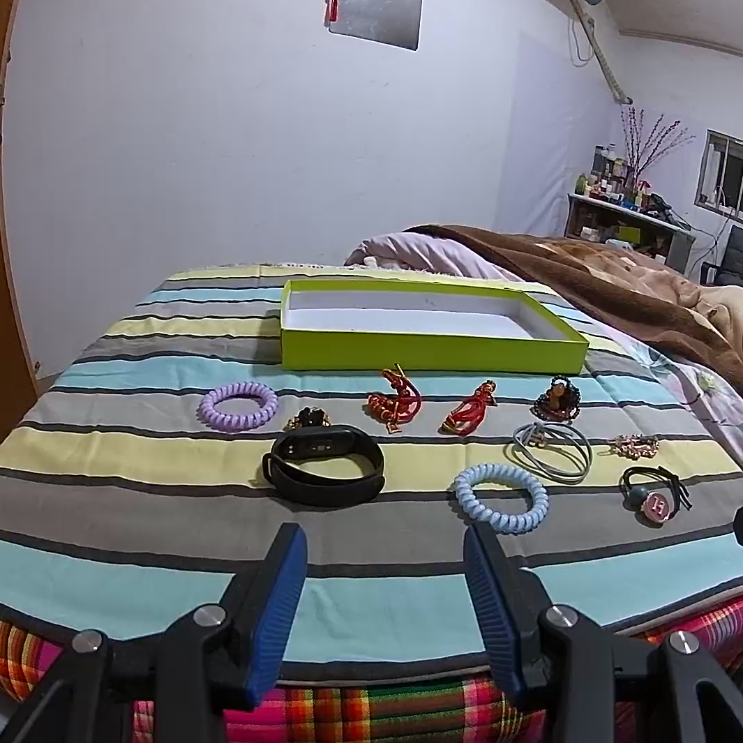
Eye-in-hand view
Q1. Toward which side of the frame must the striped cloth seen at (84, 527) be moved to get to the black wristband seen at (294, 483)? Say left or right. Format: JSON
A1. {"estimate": "right"}

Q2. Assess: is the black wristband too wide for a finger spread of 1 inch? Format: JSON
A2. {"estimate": true}

